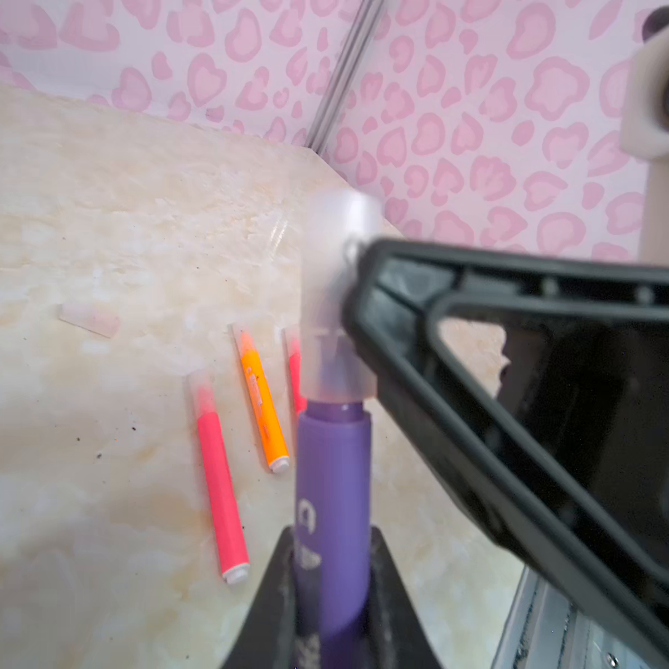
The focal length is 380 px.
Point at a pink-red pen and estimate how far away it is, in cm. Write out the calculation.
Position in the image: (218, 463)
Endpoints: (202, 372), (237, 582)
Apparent span = sqrt((237 - 202)^2 + (582 - 372)^2) = 213 px
Actual span ≈ 13.3 cm
Depth = focal length * actual span / apparent span = 380 * 13.3 / 213 = 23.7 cm
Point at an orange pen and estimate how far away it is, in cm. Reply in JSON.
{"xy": [262, 406], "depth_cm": 28.5}
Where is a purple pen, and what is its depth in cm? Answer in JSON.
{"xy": [331, 481], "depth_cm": 6.6}
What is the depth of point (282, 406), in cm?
31.0
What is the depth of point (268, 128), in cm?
77.1
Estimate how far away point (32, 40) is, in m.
0.455
